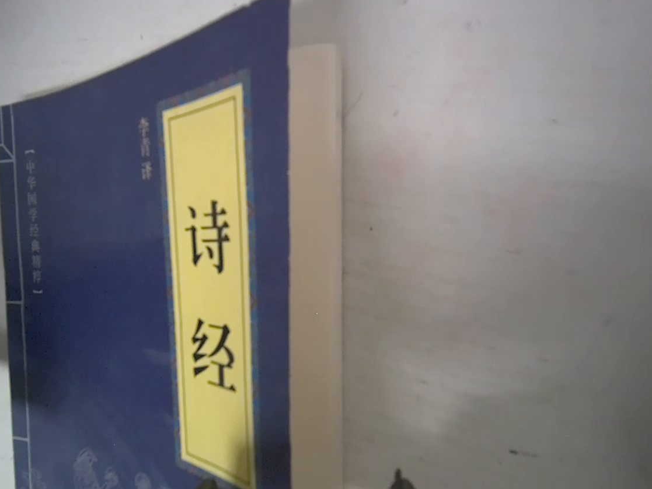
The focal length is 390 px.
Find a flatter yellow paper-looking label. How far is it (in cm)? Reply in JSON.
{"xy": [202, 125], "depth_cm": 9.2}
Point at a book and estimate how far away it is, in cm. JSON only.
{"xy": [171, 167], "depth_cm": 10.0}
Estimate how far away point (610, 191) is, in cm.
9.0
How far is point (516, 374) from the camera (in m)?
0.100
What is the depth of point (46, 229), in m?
0.133
